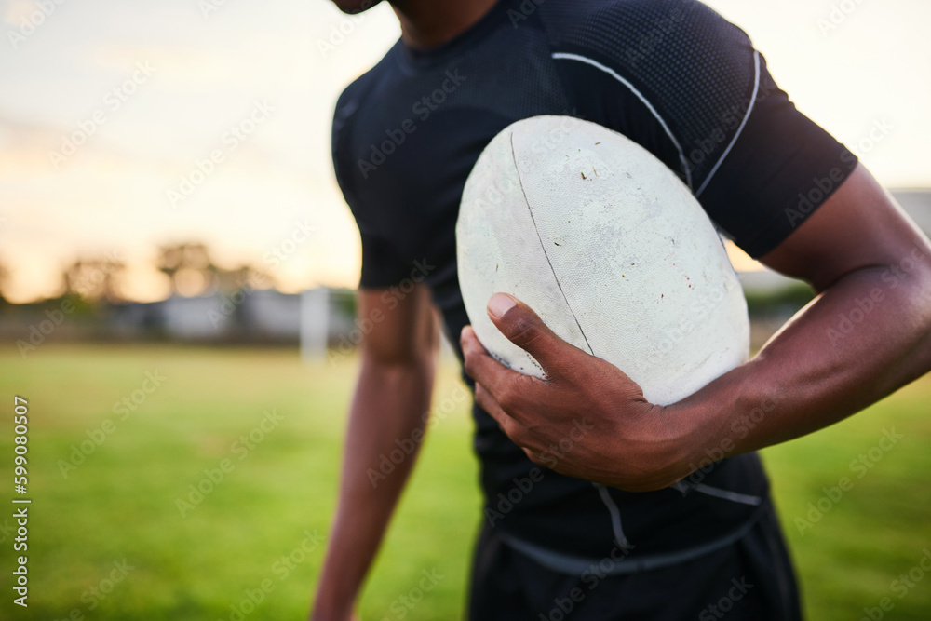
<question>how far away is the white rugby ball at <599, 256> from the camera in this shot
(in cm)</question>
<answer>About 57.3 cm</answer>
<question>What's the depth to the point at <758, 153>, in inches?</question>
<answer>About 21.1 in</answer>
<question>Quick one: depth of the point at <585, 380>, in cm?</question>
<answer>About 50.8 cm</answer>
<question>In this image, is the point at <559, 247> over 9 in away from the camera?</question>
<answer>Yes</answer>
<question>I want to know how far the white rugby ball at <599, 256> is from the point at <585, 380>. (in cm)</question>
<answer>About 11.2 cm</answer>
